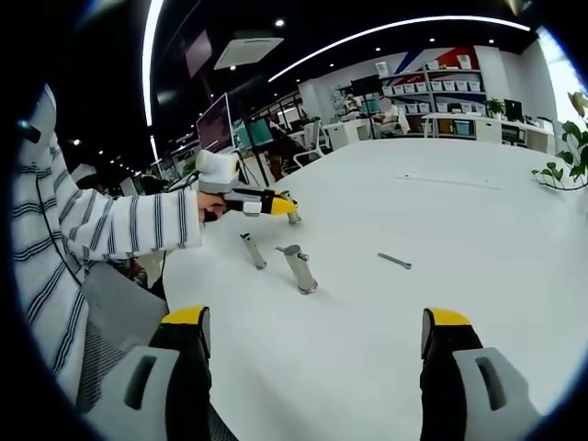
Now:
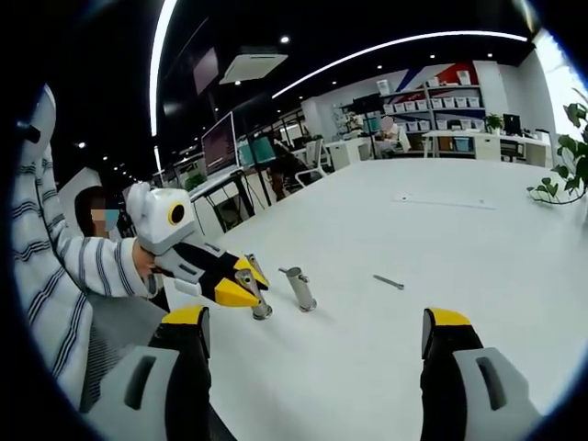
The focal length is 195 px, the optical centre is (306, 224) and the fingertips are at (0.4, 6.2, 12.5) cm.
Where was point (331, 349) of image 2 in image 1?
[333, 333]
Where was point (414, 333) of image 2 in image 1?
[416, 327]
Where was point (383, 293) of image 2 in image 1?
[387, 272]
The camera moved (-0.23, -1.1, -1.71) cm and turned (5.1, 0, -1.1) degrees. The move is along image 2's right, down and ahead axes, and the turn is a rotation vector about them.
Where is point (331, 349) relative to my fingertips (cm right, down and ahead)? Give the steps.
In image 1: (333, 333)
Lens distortion: too large to triangulate
Depth ≈ 18.0 cm
Right of the camera ≈ 2.7 cm
Down from the camera ≈ 13.6 cm
From the fingertips = (right, down, depth) - fingertips = (2.7, 13.6, 18.0) - (0.4, 6.2, 12.5) = (2.3, 7.4, 5.5) cm
Would closing now pinch that exact spot? no
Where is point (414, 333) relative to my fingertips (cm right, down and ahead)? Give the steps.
In image 1: (416, 327)
Lens distortion: too large to triangulate
Depth ≈ 16.3 cm
Right of the camera ≈ 11.7 cm
Down from the camera ≈ 11.7 cm
From the fingertips = (right, down, depth) - fingertips = (11.7, 11.7, 16.3) - (0.4, 6.2, 12.5) = (11.3, 5.5, 3.8) cm
Would closing now pinch that exact spot? no
